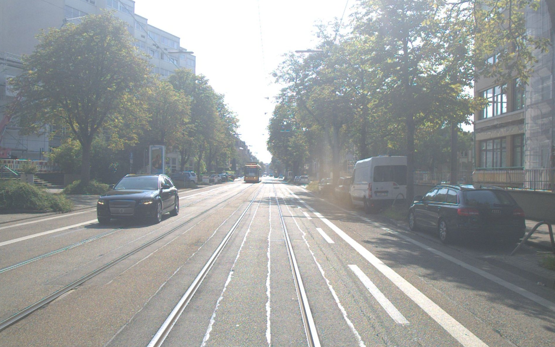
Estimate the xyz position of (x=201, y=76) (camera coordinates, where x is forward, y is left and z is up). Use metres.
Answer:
(61.91, 9.78, 11.99)

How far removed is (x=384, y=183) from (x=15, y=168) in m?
34.8

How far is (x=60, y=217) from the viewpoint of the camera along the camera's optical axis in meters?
16.7

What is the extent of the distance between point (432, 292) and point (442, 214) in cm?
607

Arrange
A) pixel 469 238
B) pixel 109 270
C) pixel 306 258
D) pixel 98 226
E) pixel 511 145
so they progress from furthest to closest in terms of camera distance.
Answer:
pixel 511 145 > pixel 98 226 > pixel 469 238 > pixel 306 258 > pixel 109 270

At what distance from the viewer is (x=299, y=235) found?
12160 mm

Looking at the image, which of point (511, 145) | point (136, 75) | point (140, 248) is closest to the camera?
point (140, 248)

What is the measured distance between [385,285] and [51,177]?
147ft

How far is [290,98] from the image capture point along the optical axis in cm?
4031

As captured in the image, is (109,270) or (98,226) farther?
(98,226)

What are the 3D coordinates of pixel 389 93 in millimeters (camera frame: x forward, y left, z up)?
(18002, -4230, 2877)

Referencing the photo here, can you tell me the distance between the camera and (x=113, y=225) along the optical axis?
1398cm

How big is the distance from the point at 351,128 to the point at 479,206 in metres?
22.6

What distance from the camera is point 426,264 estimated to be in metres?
8.59

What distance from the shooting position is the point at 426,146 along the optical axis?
234ft

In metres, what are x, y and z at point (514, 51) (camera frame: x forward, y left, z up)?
(11.37, -5.69, 2.78)

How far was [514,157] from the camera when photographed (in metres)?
36.7

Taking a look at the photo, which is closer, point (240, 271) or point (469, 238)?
point (240, 271)

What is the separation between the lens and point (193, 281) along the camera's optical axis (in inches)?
266

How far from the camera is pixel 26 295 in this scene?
19.3 feet

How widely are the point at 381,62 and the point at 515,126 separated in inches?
832

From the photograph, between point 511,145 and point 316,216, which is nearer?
point 316,216

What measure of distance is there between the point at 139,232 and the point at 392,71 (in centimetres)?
1073
